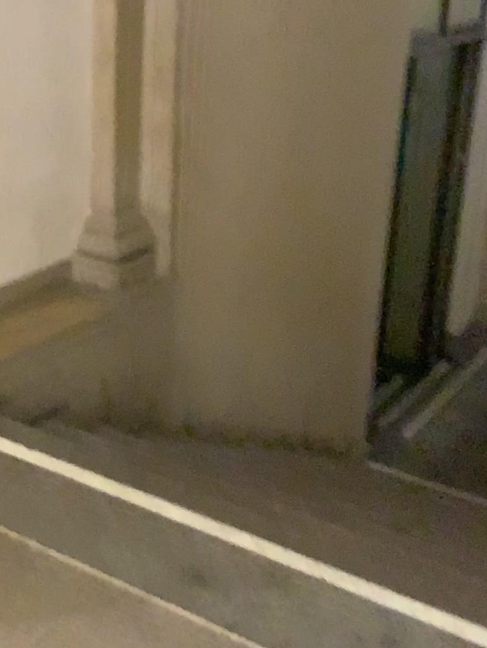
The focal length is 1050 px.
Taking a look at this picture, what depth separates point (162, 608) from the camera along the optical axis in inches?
93.1

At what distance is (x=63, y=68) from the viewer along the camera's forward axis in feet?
12.7

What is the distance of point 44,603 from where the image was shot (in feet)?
7.73

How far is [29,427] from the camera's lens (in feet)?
11.8

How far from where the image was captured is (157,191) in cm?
421

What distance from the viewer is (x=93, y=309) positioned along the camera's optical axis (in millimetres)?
3989

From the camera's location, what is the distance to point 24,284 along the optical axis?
402 centimetres

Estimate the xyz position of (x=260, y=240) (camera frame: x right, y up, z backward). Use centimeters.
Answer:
(8, 39, -492)

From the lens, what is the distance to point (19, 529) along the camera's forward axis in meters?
2.60

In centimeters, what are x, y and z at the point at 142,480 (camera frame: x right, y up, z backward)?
(-29, -44, -300)

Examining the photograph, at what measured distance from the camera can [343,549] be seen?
2974 mm
